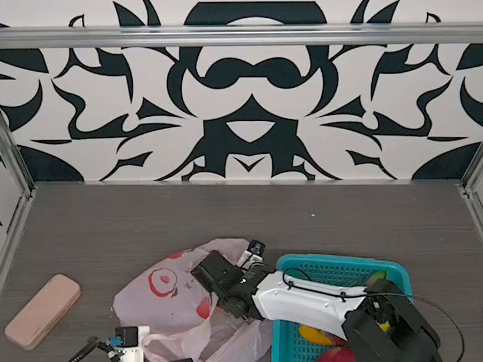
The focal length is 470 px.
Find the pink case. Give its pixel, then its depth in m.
(59, 294), 0.991 m
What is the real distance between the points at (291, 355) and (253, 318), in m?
0.232
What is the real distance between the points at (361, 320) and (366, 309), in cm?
4.1
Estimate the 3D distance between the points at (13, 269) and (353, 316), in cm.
82.5
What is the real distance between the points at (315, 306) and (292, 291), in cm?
5.5
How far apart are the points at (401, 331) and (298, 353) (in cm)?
36.8
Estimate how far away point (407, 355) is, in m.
0.574
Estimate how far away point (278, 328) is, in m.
0.862
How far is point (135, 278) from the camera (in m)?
0.937
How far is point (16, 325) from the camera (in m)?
0.944
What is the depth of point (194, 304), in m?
0.898
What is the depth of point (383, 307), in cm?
61.7
